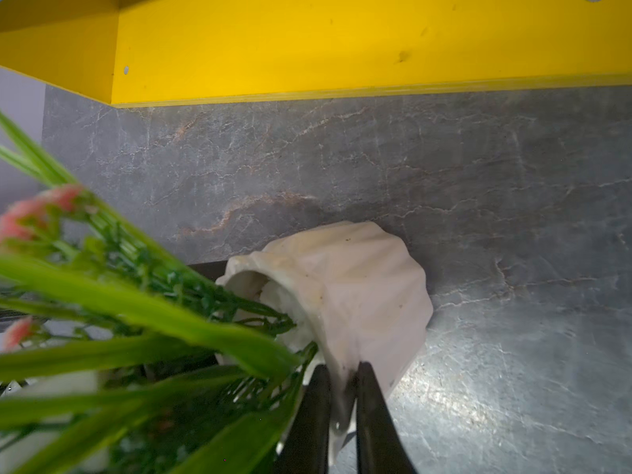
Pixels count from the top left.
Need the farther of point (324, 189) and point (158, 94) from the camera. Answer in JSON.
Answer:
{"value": "point (158, 94)"}
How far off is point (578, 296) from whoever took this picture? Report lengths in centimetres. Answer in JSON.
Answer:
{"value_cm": 12.1}
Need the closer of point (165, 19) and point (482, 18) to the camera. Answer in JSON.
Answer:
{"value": "point (482, 18)"}
